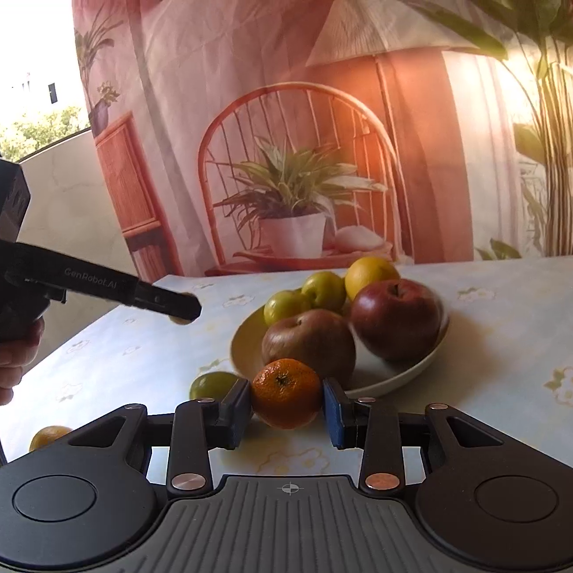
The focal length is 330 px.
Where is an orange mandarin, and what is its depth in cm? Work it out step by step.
Position in the image: (285, 392)
Edges: (286, 358), (286, 429)
Size in pixels = 429 - 358 = 71 px
Physical size ~ 2.9 cm
Depth = focal length * physical size / size in pixels = 330 * 2.9 / 71 = 13.5 cm
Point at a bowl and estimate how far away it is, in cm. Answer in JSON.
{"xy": [407, 373], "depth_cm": 19.8}
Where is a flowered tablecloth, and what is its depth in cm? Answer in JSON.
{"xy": [522, 334], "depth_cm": 23.0}
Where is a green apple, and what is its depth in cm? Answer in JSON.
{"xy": [213, 383], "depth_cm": 21.0}
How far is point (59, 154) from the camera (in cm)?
79.2
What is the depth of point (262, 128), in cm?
52.7
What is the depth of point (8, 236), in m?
0.176
